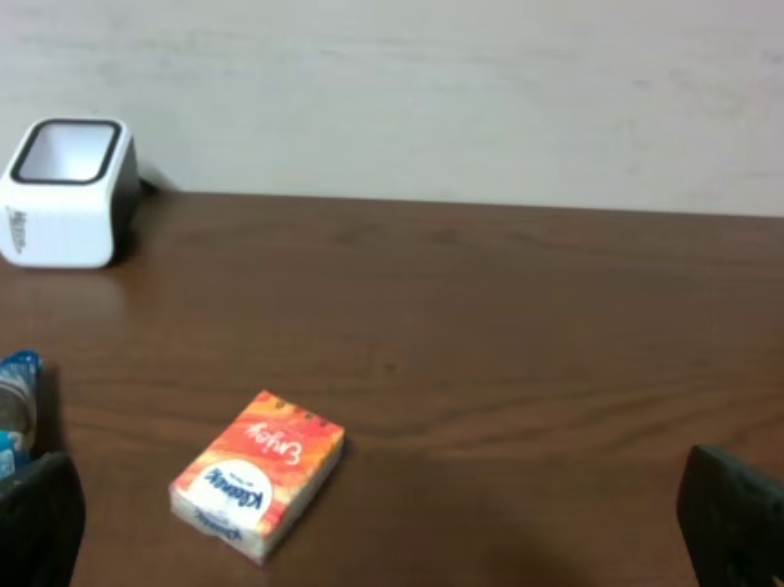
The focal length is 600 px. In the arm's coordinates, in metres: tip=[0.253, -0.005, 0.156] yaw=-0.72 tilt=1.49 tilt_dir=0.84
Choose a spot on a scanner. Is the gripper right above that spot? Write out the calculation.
Scanner: pixel (66, 194)
Spot straight below the gripper: below the image
Offset right in the image ≈ -0.218 m
Offset up in the image ≈ 0.340 m
Image right, in the arm's axes = (cos(yaw), sin(yaw)) = (cos(-0.72), sin(-0.72)) = (0.752, -0.659)
Image up, in the arm's axes = (-sin(yaw), cos(yaw)) = (0.659, 0.752)
Move = offset right · image right + offset up · image up = -0.218 · (0.752, -0.659) + 0.340 · (0.659, 0.752) = (0.060, 0.399) m
Target = tip + move = (0.253, -0.005) + (0.060, 0.399) = (0.313, 0.394) m
Length of the move = √(0.060² + 0.399²) = 0.403 m
Lined up (within 0.02 m)? 0.403 ≥ 0.02, so no
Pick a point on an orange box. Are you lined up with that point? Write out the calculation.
Orange box: pixel (256, 472)
Spot straight below the gripper: below the image
Offset right in the image ≈ -0.048 m
Offset up in the image ≈ 0.127 m
Image right, in the arm's axes = (cos(yaw), sin(yaw)) = (cos(-0.72), sin(-0.72)) = (0.752, -0.659)
Image up, in the arm's axes = (-sin(yaw), cos(yaw)) = (0.659, 0.752)
Move = offset right · image right + offset up · image up = -0.048 · (0.752, -0.659) + 0.127 · (0.659, 0.752) = (0.048, 0.127) m
Target = tip + move = (0.253, -0.005) + (0.048, 0.127) = (0.301, 0.122) m
Length of the move = √(0.048² + 0.127²) = 0.136 m
Lined up (within 0.02 m)? 0.136 ≥ 0.02, so no
